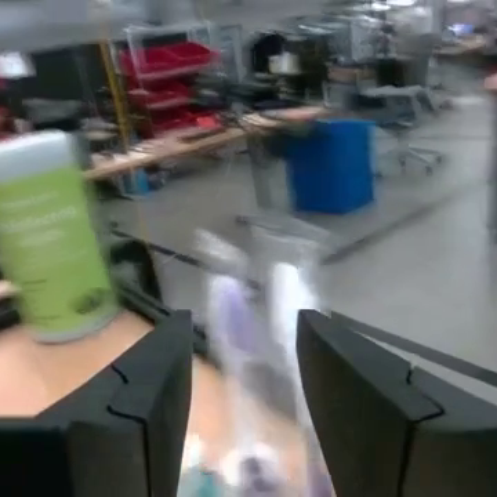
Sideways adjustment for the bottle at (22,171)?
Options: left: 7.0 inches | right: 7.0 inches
left: 7.0 inches
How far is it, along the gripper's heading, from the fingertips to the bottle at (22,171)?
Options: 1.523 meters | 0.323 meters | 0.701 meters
0.323 meters
